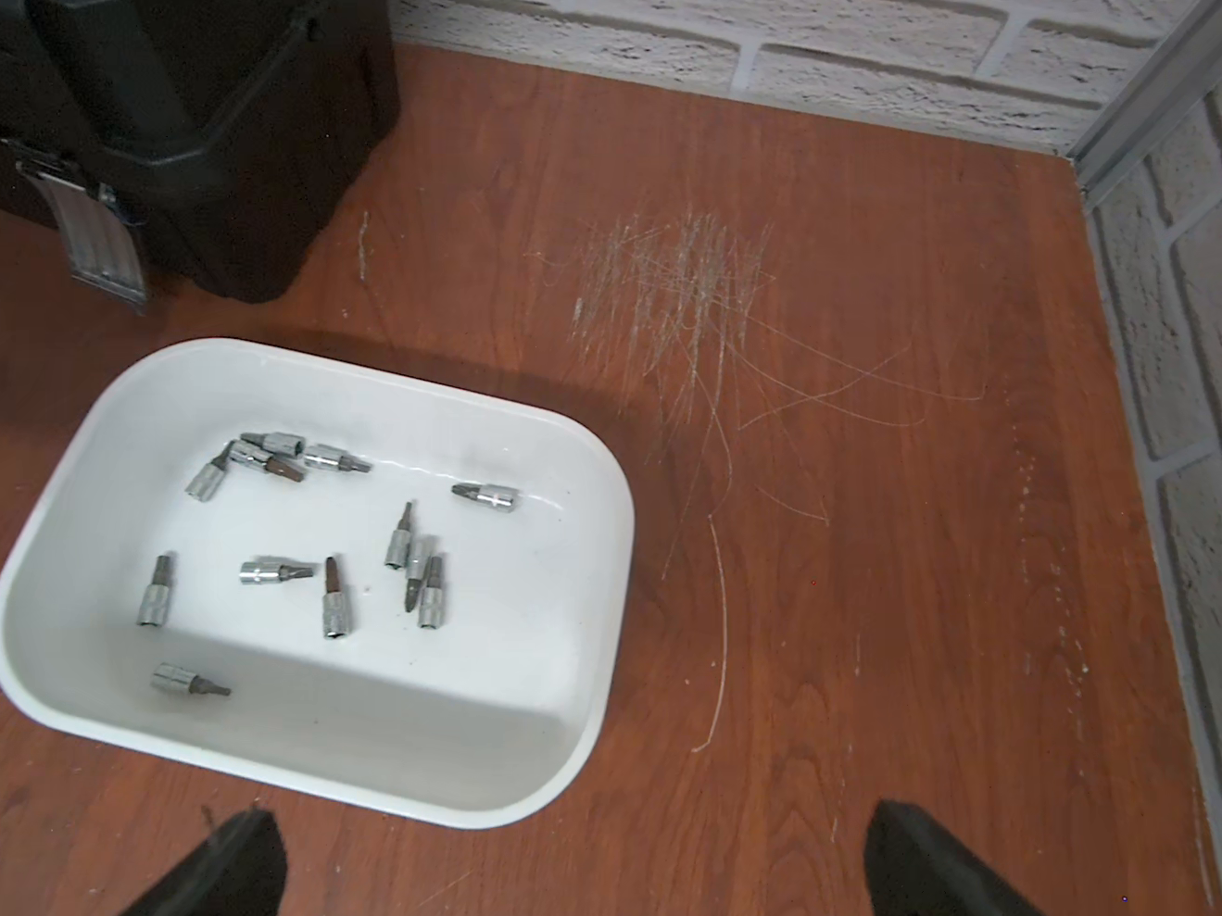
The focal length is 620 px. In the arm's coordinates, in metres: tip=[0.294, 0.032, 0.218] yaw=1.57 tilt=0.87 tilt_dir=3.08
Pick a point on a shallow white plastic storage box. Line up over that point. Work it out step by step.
Shallow white plastic storage box: pixel (445, 723)
Going straight down, the gripper lands at: (550, 808)
Offset right in the picture ≈ -0.049 m
Offset up in the picture ≈ 0.032 m
Picture right, in the arm's axes = (cos(yaw), sin(yaw)) = (cos(1.57), sin(1.57)) = (0.001, 1.000)
Picture up, in the arm's axes = (-sin(yaw), cos(yaw)) = (-1.000, 0.001)
Move = offset right * picture right + offset up * picture up = -0.049 * (0.001, 1.000) + 0.032 * (-1.000, 0.001) = (-0.032, -0.049) m
New position = tip + move = (0.294, 0.032) + (-0.032, -0.049) = (0.262, -0.017) m
Length of the move = sqrt((-0.032)^2 + (-0.049)^2) = 0.059 m
Lined up to begin with (within 0.02 m)? 0.059 >= 0.02, so no
